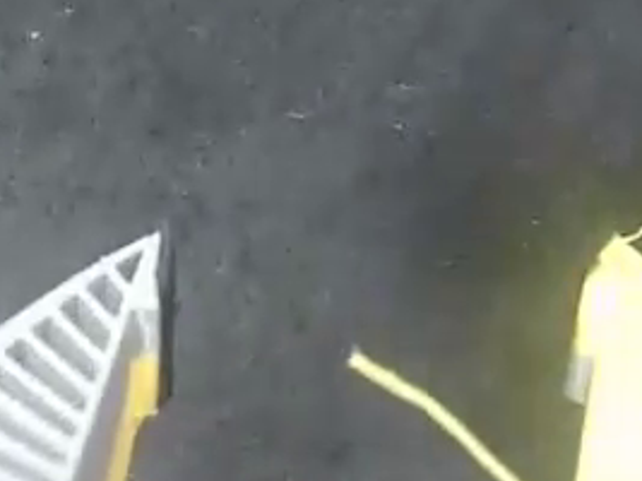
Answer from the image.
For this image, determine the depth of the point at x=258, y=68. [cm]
17.4
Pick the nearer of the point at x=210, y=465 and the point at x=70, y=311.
point at x=70, y=311
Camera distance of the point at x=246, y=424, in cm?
18.5
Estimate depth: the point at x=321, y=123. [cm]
17.5
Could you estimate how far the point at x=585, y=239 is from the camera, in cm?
17.7
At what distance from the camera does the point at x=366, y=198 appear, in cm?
17.7
